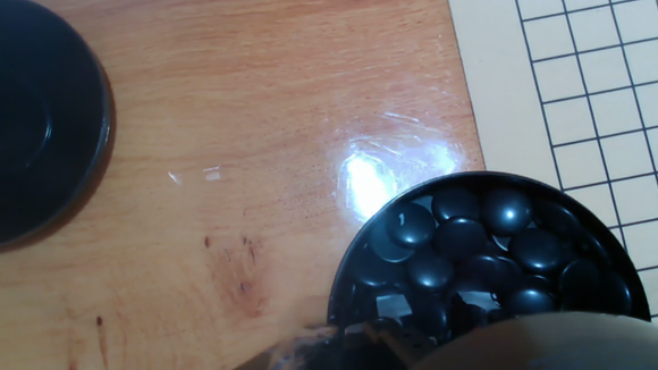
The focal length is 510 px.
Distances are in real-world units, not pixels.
Q1. dist the spot at [606, 285] to the spot at [406, 141]?
A1. 11.3cm

Q2. How far is it from the spot at [559, 111] over to the spot at [494, 6]?
A2. 6.5cm

Q3. Does the spot at [410, 267] fall at a range of less than 10cm from the camera? True or false?
A3. False

Q4. Say which is nearer to the lens: the spot at [297, 146] or the spot at [606, 285].
A4. The spot at [606, 285]

Q5. What is the depth value of the spot at [406, 141]?
A5. 26.4cm

